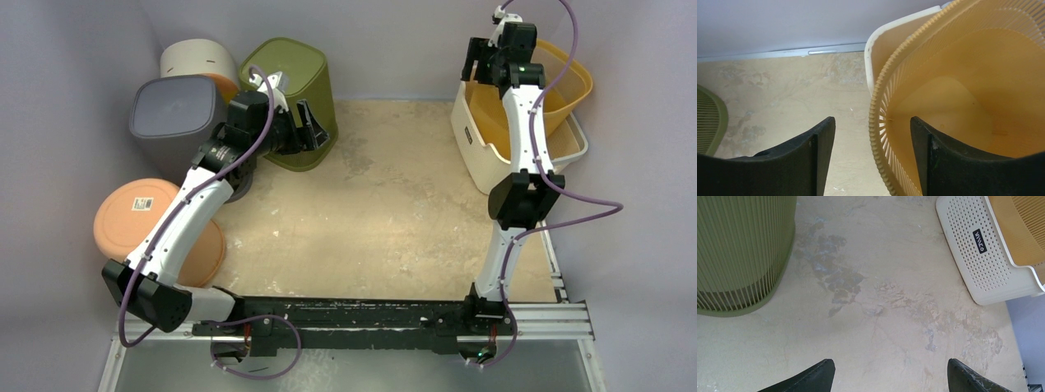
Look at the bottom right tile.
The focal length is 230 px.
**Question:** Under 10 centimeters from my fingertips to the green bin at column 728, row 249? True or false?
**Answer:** False

